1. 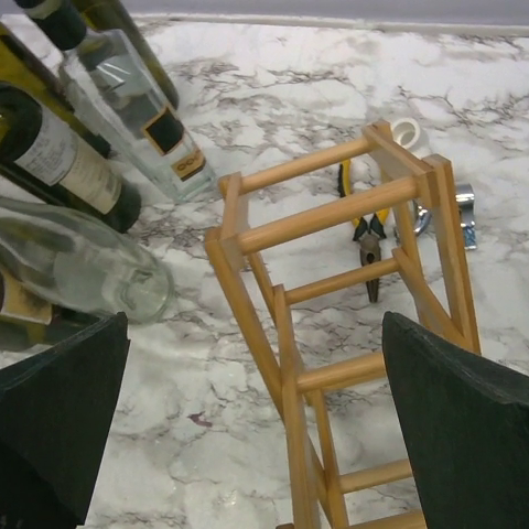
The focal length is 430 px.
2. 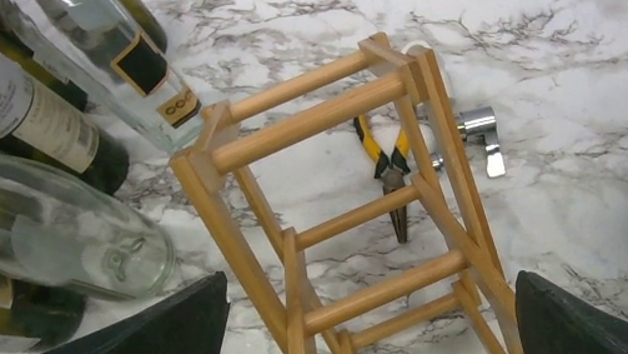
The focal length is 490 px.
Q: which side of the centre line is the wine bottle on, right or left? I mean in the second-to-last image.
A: left
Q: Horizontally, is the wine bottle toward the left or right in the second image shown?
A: left
